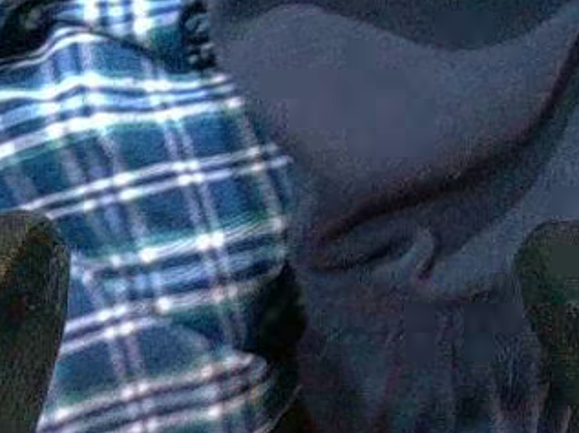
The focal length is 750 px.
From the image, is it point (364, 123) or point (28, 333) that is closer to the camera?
point (28, 333)

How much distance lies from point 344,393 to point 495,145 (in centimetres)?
5.9

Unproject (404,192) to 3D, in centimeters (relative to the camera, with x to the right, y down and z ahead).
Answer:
(2.2, -0.4, 14.0)

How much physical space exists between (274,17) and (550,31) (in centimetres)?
5.3

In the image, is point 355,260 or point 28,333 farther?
point 355,260

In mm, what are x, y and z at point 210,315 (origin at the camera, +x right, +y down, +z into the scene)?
(-16, 21, 154)

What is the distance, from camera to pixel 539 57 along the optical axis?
141mm

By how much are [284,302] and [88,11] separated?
7.9 centimetres

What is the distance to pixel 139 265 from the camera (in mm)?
153

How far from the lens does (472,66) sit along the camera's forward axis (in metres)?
0.142

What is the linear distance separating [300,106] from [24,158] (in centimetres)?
5.8

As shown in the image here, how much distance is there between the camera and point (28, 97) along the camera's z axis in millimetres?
155

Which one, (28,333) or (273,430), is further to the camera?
(273,430)

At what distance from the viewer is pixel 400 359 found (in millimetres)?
151

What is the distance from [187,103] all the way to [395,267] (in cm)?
5.6

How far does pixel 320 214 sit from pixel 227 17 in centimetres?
4.7

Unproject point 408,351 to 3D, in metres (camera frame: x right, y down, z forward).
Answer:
(0.024, 0.027, 0.150)

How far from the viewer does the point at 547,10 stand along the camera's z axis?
0.143 meters

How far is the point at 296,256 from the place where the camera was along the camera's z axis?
5.90 inches

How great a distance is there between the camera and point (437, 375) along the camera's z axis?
0.150m

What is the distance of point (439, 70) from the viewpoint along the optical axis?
0.143m
